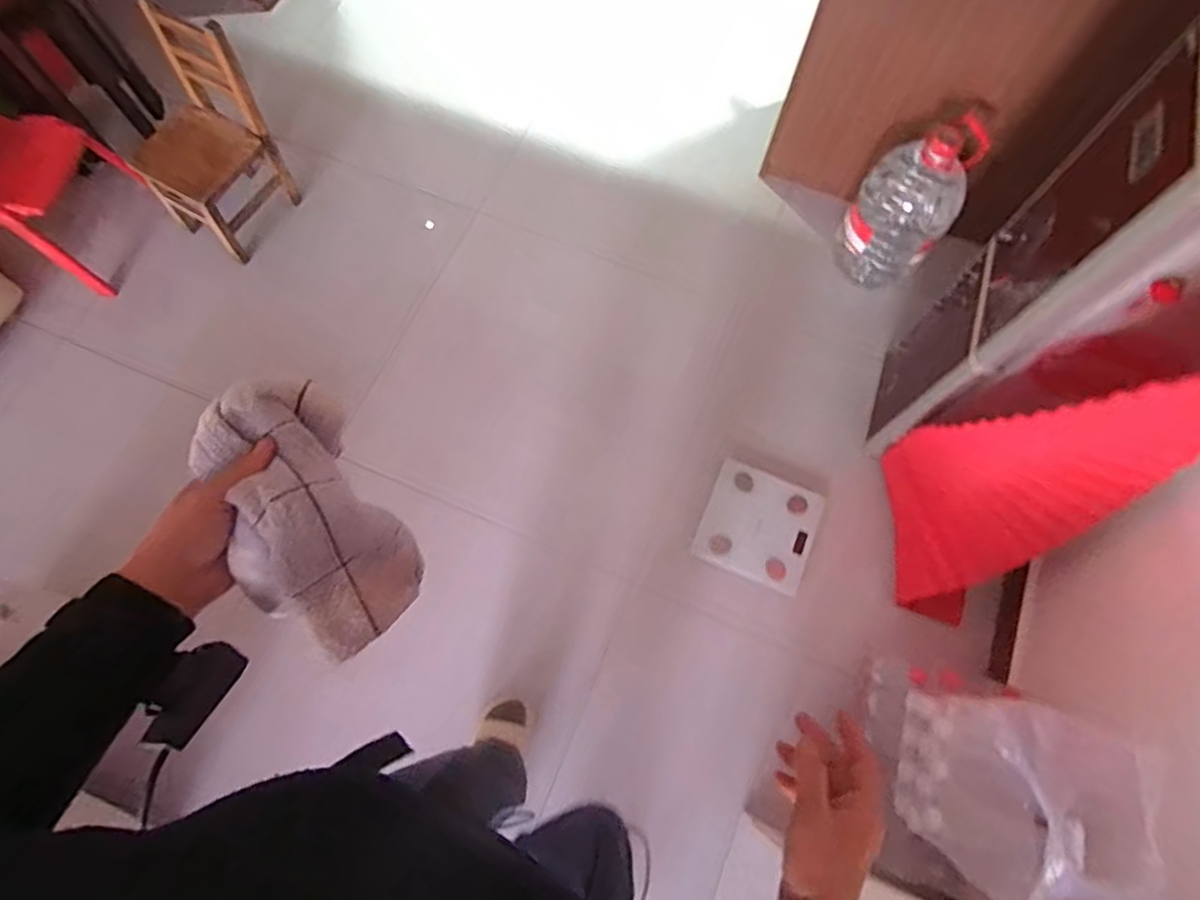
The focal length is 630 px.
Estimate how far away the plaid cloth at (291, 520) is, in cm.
47.3
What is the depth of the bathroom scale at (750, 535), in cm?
150.8
